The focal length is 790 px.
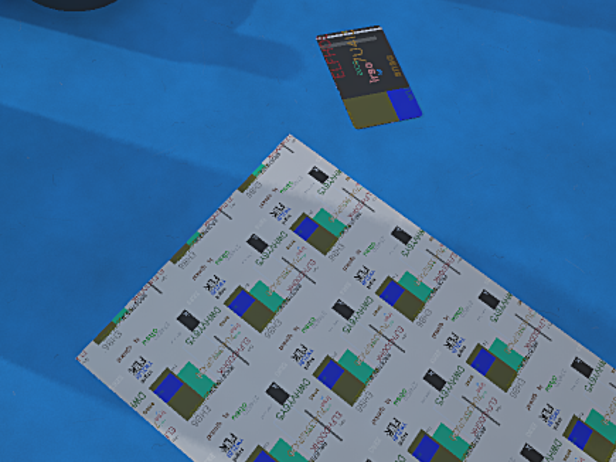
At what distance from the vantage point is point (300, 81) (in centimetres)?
57.1

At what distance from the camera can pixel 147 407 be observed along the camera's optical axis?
44.8 centimetres

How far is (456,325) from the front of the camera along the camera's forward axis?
50.8 cm

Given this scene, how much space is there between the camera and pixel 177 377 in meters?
0.459

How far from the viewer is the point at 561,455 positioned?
0.484 m

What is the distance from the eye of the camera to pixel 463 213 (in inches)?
21.52

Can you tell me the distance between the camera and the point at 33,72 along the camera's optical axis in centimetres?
53.1

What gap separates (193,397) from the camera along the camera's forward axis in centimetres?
45.6

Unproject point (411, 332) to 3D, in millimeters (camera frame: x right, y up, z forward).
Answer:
(63, -62, 500)

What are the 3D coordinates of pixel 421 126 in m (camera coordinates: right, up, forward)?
(0.081, 0.075, 0.572)

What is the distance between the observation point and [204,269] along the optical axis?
0.492 metres

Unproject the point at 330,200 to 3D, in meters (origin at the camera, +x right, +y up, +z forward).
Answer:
(0.015, 0.020, 0.531)
